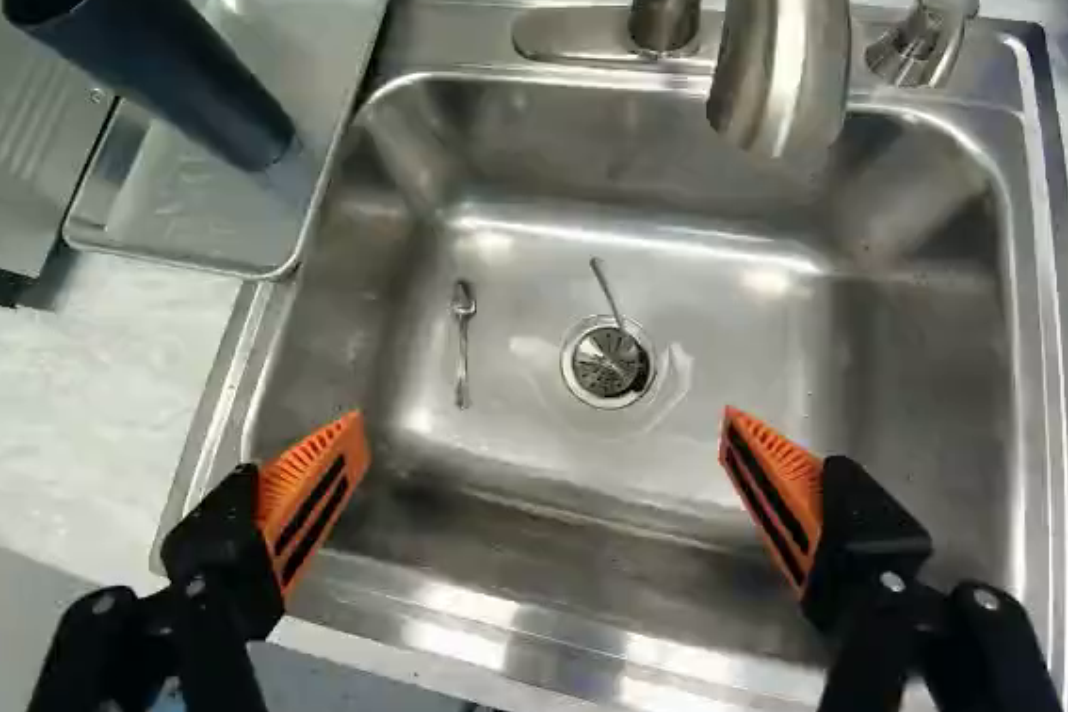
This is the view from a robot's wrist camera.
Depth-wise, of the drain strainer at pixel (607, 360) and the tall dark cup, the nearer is the tall dark cup.
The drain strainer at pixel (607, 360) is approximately 0.10 meters in width.
